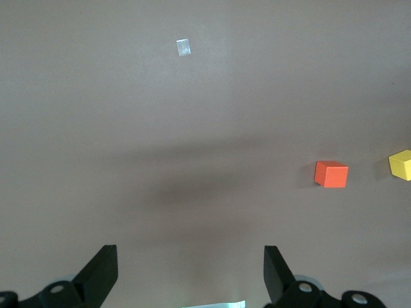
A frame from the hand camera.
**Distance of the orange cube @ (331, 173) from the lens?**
54.2 centimetres

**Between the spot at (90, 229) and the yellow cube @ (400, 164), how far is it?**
73.3 centimetres

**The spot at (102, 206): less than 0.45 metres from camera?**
no

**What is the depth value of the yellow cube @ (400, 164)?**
56.4 centimetres

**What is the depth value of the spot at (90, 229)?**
58.2 centimetres

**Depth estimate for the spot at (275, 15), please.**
50.2 centimetres

